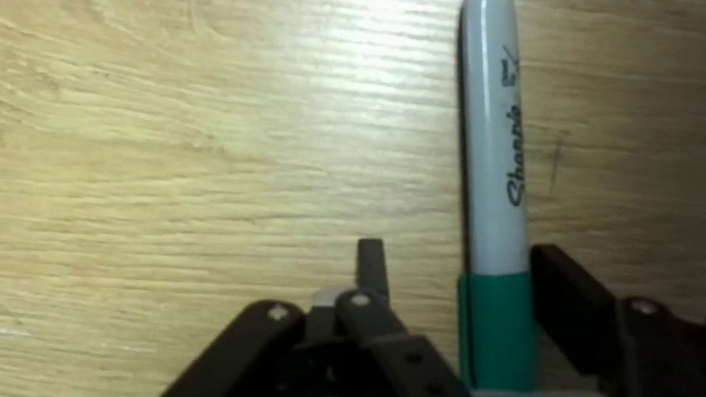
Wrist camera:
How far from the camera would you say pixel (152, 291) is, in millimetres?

I'd estimate 184 millimetres.

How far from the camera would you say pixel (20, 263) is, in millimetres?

I'd estimate 186 millimetres.

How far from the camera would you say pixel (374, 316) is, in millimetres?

I'd estimate 118 millimetres.

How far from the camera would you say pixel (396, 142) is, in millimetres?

I'd estimate 180 millimetres.

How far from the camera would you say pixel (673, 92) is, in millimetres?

I'd estimate 175 millimetres.

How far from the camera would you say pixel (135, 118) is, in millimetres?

I'd estimate 185 millimetres.

